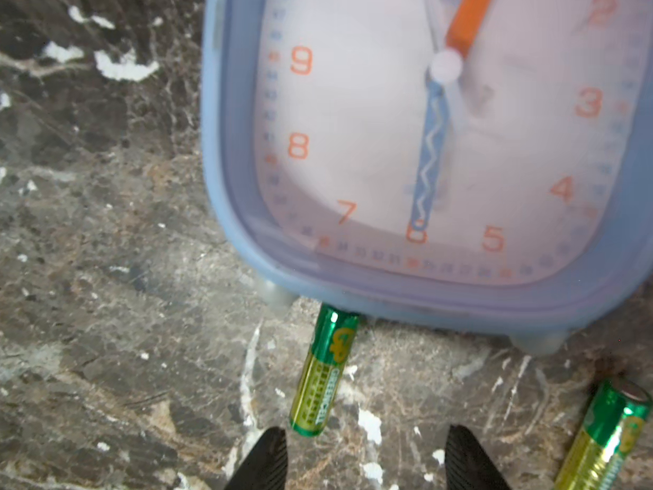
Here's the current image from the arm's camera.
From the wrist camera view, is the green-and-gold cylindrical battery at column 616, row 417 on the gripper's left side?
=> Nope.
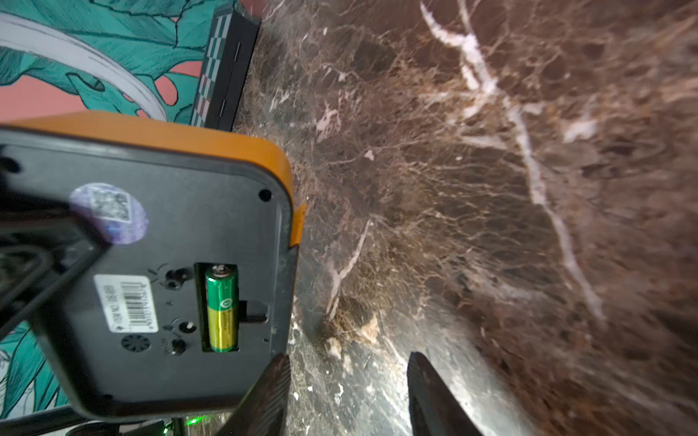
From the wrist camera view, is the green battery at column 221, row 274 on the gripper's left side?
=> Yep.
